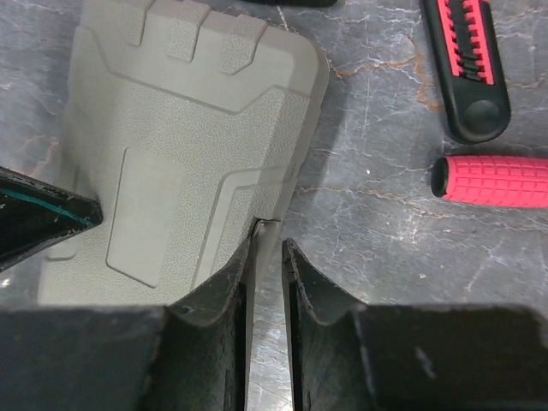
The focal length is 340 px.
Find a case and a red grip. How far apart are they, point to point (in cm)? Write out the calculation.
Case: at (188, 128), depth: about 14.7 cm
Red grip: at (497, 180), depth: about 14.1 cm
Gap across the image: about 13.4 cm
Depth gap = 14.7 - 14.1 = 0.6 cm
Straight-line distance = sqrt(gap across the image^2 + depth gap^2) = sqrt(13.4^2 + 0.6^2) = 13.4 cm
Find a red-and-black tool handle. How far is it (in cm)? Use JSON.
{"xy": [467, 60], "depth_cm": 14.3}
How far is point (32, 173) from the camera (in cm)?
23.6
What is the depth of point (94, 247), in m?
0.173
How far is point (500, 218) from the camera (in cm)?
16.4
